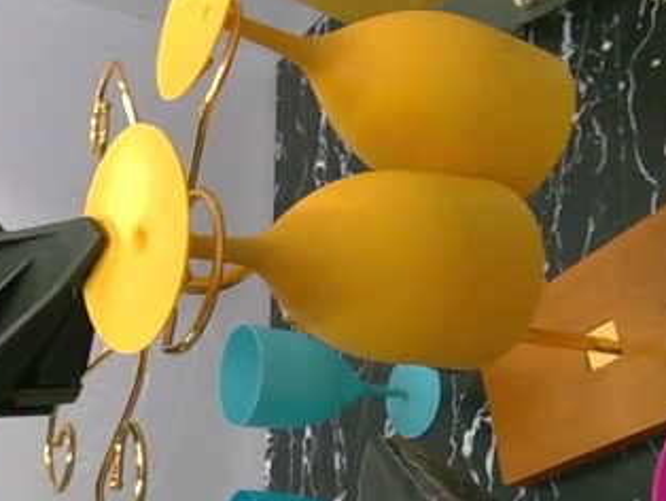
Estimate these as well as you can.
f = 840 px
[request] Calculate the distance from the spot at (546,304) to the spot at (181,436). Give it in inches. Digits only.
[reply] 19.7
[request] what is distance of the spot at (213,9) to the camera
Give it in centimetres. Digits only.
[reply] 32.6
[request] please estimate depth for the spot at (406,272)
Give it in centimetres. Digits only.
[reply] 30.6
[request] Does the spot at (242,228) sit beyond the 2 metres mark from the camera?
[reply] no
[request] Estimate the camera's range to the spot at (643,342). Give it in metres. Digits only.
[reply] 0.511
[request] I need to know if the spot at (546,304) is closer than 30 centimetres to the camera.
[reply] no
